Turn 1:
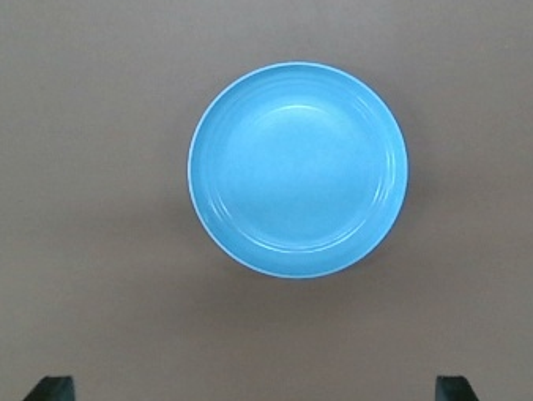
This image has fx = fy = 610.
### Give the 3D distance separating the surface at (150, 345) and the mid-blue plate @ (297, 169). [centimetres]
roughly 23 cm

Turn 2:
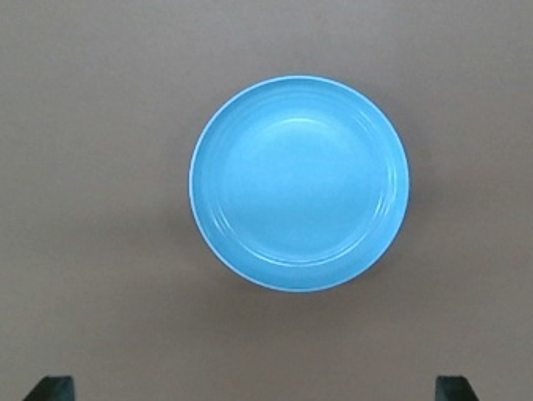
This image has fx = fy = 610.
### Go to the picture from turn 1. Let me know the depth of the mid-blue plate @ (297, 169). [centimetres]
roughly 57 cm

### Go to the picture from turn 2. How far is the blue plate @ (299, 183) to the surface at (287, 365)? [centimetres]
roughly 18 cm

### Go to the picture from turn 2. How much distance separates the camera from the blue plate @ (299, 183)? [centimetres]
roughly 57 cm

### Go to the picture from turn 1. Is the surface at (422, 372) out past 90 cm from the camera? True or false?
false

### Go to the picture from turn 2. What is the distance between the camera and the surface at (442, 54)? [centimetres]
roughly 55 cm

